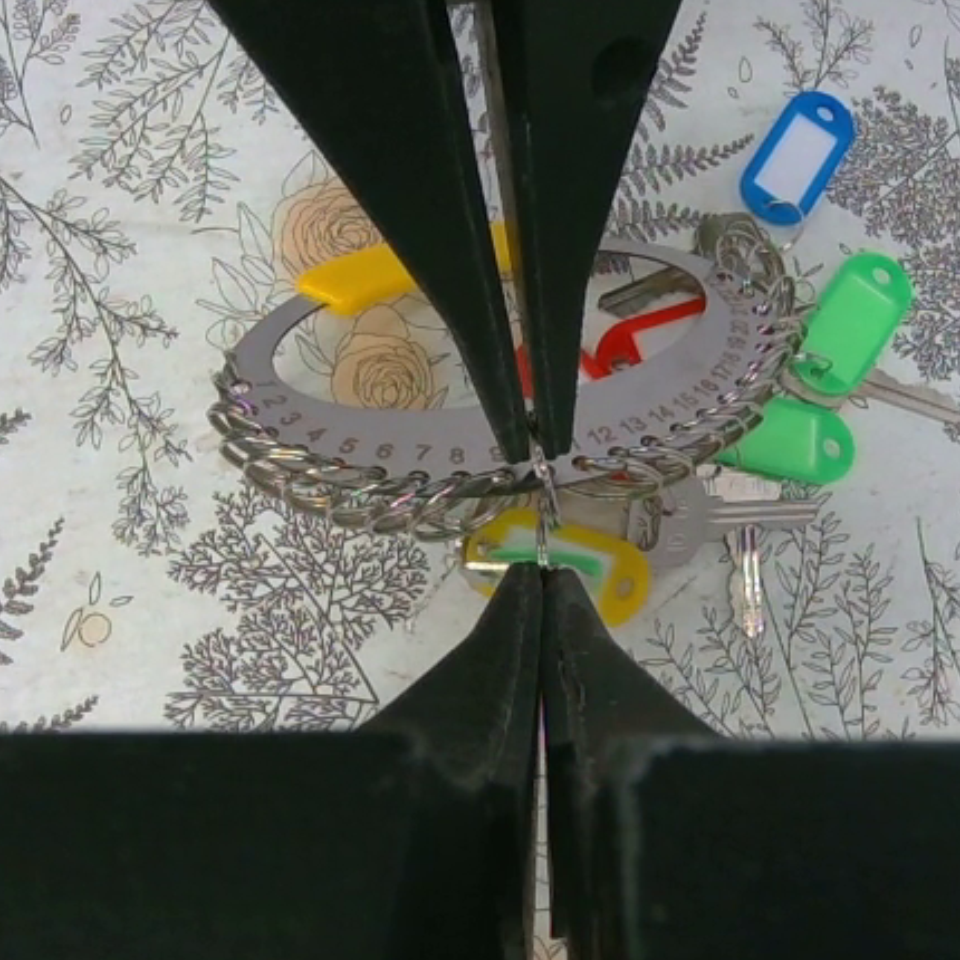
Query: If a spotlight crossed the photo starting at the left edge, would it light the blue-tagged key at [791, 170] after or before lighting the centre?
Result: after
Query: If the gripper were lined up over the green-tagged key at [865, 302] but meant to reach the yellow tag at [349, 282], which way should it shift in the image, left or right?
Result: left
Query: Suppose a toss meant for the blue-tagged key at [791, 170] hit the yellow tag at [349, 282] instead. Did it go wide to the right or left of the target, as seen by the camera?
Result: left
